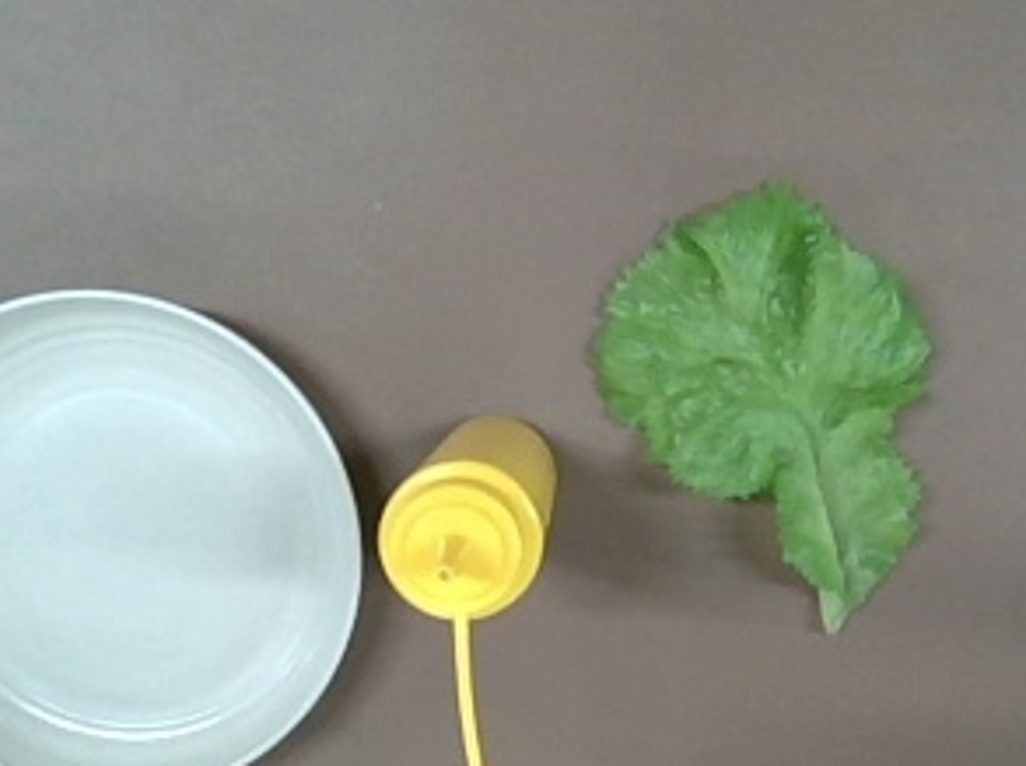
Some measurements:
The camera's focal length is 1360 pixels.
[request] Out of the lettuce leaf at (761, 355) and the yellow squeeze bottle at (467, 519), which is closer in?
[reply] yellow squeeze bottle
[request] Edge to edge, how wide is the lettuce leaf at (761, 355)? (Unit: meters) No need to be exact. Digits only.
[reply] 0.14
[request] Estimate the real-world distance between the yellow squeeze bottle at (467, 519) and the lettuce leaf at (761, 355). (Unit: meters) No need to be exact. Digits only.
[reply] 0.17
